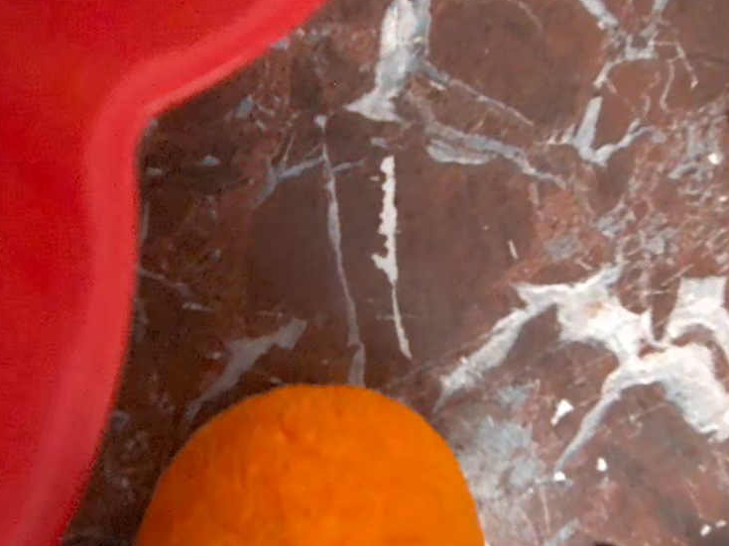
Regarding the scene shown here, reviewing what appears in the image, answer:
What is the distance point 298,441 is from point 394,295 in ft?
0.123

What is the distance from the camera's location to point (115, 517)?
10.3 cm

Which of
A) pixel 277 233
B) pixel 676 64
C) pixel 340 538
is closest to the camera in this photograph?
pixel 340 538

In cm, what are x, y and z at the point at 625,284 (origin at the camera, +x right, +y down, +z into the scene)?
(5.0, 0.1, 12.9)

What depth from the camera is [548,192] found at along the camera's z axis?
12.1 cm

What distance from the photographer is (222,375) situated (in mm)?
106

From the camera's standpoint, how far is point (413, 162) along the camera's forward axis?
11.2 centimetres

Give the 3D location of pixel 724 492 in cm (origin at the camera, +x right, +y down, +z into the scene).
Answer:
(7.3, 4.1, 14.2)

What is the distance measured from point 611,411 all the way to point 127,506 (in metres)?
0.087

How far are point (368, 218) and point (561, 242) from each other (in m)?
0.038

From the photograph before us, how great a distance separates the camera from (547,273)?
123 millimetres

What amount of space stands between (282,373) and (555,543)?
0.203 ft

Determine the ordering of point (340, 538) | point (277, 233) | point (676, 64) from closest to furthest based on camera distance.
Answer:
point (340, 538) < point (277, 233) < point (676, 64)

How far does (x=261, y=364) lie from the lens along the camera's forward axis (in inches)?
4.23

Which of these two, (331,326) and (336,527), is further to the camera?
(331,326)

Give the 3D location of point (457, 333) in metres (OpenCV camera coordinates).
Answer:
(0.016, 0.009, 0.118)

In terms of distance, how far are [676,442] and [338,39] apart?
9.9 cm

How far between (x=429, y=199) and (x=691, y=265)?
58 mm

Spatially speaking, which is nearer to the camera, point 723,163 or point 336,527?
point 336,527

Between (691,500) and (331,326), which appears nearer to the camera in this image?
(331,326)

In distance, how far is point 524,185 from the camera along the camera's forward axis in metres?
0.119

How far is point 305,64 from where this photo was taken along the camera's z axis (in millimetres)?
104

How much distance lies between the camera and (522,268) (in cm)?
12.1
